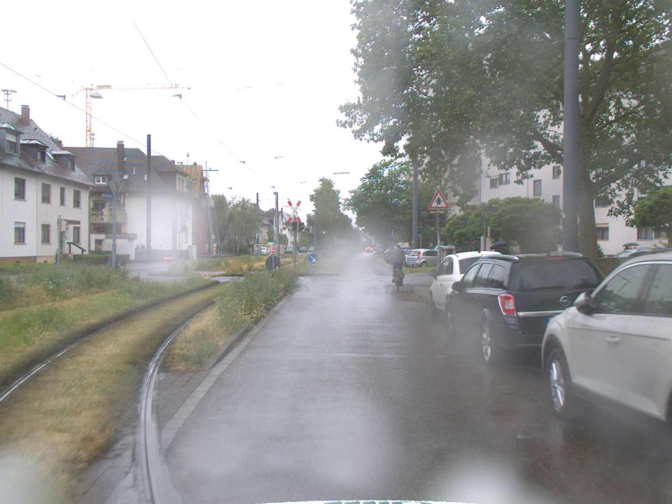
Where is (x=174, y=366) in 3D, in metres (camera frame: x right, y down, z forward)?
(-2.05, 1.39, 8.69)

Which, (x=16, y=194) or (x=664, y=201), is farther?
(x=16, y=194)

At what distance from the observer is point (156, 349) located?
398 inches

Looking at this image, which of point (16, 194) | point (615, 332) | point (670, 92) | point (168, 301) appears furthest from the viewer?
point (16, 194)

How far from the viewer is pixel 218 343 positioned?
32.4 ft

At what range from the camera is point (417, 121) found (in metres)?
28.6

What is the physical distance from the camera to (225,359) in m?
9.41

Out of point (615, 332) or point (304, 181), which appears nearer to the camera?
point (615, 332)

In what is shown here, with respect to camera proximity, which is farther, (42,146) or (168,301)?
(42,146)

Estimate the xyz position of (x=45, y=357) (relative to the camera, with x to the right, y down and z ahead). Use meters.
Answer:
(-4.03, 1.40, 9.50)

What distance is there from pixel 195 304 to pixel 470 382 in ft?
35.3

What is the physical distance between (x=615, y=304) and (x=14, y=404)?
5.48 meters

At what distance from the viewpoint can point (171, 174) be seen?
2944 inches

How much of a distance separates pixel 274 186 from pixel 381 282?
23586 millimetres

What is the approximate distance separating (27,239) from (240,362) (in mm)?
42118

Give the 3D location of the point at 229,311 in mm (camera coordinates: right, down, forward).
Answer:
(-1836, 978, 11859)

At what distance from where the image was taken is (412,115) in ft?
94.8

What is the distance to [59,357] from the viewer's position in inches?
359

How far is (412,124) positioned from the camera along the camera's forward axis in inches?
1127

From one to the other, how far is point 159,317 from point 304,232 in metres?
25.5

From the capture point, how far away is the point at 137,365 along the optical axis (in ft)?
28.7

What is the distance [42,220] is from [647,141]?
40.1m

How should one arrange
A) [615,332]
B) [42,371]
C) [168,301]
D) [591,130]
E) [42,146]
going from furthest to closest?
[42,146] > [591,130] > [168,301] > [42,371] > [615,332]
